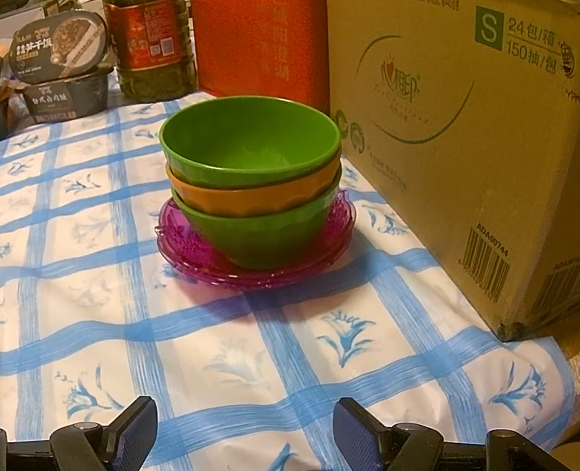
(1) From where this photo was taken, how far away is the orange bowl at (246,197)?
Solution: 12.7 inches
(2) From where this photo was taken, how far away is the pink plate at (187,246)?
Solution: 15.8 inches
(3) From where this photo was taken, how far away is the surface at (537,396)?
Solution: 12.0 inches
(4) From where this photo was taken, how far away is the surface at (314,292)?
Solution: 15.7 inches
(5) From where this photo was taken, how far away is the cardboard box at (481,129)?
Solution: 12.5 inches
(6) From where this photo was taken, how far away is the surface at (305,143)?
Solution: 16.1 inches
(7) Which sits in front relative to the camera, the surface at (321,251) or the surface at (0,96)?
Solution: the surface at (321,251)
(8) Distance of the surface at (441,151) from the lens?
Solution: 14.9 inches
